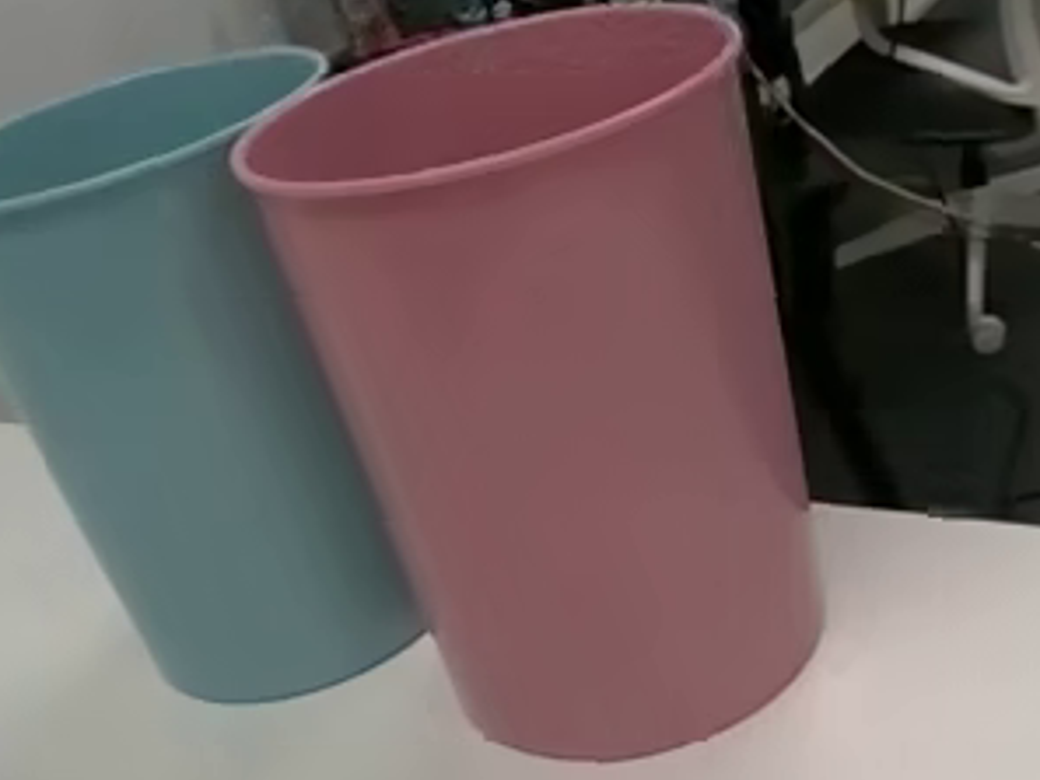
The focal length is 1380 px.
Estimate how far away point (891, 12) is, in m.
2.449
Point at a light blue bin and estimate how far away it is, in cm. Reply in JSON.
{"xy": [117, 278], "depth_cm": 45.9}
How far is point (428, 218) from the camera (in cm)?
37.2
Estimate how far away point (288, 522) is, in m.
0.523
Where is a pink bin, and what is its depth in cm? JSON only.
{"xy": [555, 323], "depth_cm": 39.2}
